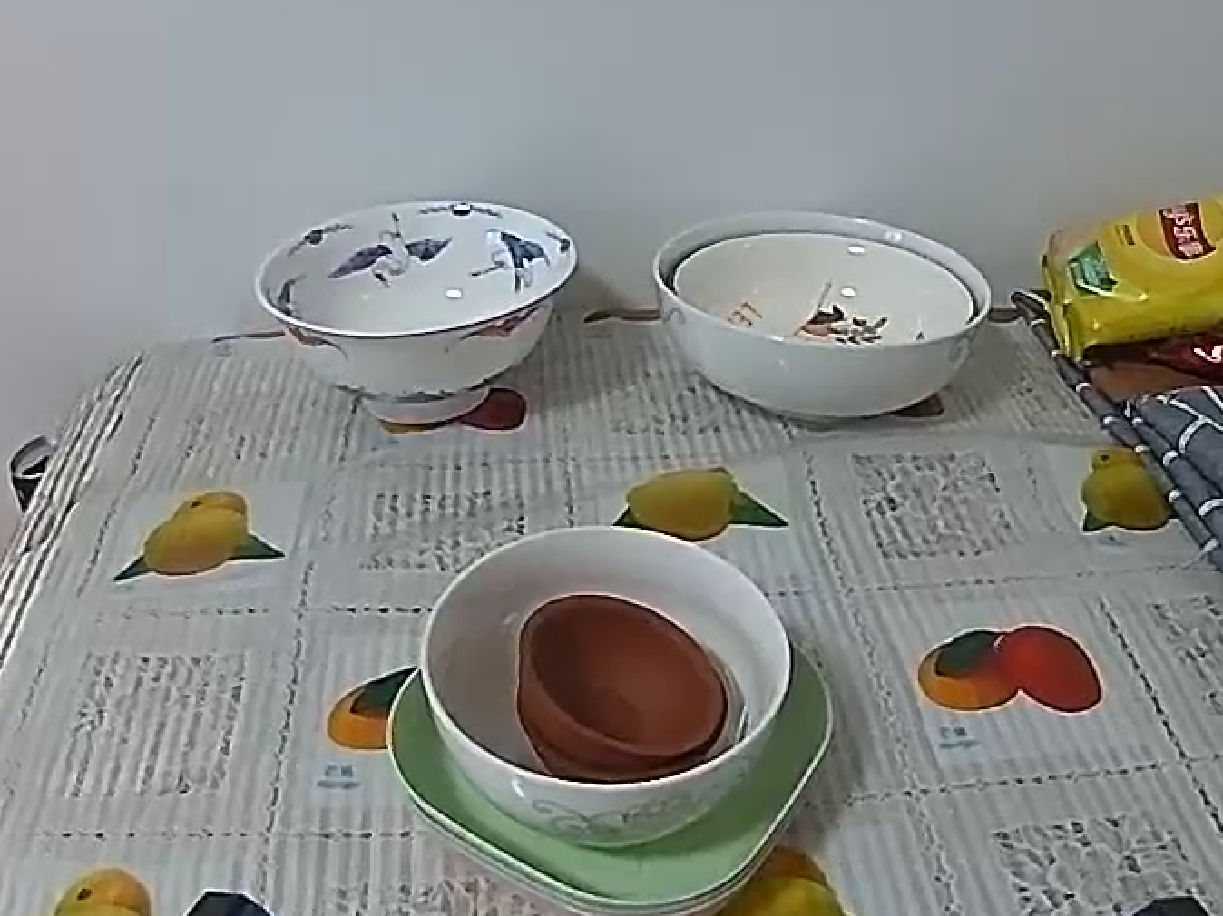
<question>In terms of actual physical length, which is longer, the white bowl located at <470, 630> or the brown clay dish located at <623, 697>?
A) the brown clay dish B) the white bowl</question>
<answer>B</answer>
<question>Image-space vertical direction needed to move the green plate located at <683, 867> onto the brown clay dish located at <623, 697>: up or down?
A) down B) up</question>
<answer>B</answer>
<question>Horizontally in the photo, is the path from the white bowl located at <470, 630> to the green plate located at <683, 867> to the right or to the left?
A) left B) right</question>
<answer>B</answer>
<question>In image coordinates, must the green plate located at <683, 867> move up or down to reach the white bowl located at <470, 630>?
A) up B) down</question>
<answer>A</answer>
